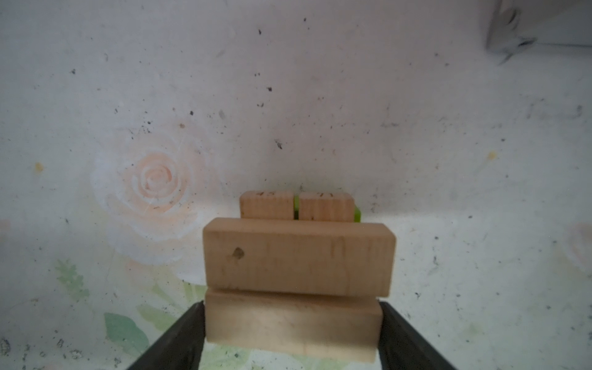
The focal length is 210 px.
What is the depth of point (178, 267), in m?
0.155
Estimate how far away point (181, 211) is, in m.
0.146
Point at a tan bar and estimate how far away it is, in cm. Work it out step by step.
Position in the image: (291, 327)
Edge pixels: (205, 321), (380, 330)
Span in pixels = √((380 − 205)² + (330 − 321)²) = 175 px
Physical span ≈ 7.3 cm
Distance = focal length × physical span ÷ span in pixels = 210 × 7.3 ÷ 175 = 8.8 cm
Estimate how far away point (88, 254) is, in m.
0.159
